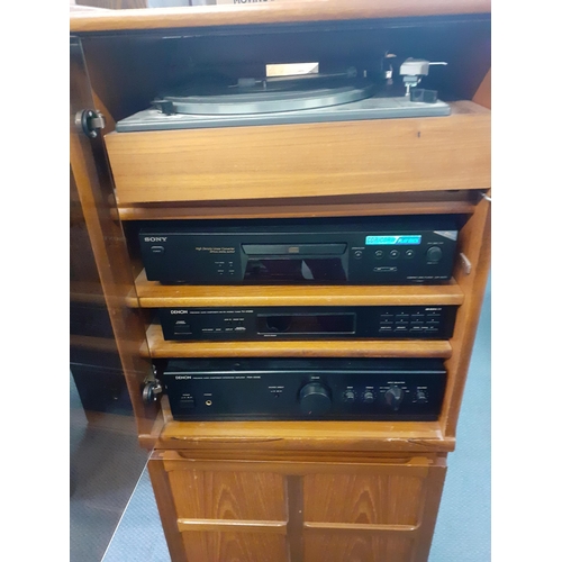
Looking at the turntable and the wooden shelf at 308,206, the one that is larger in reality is the wooden shelf.
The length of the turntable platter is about 287 millimetres.
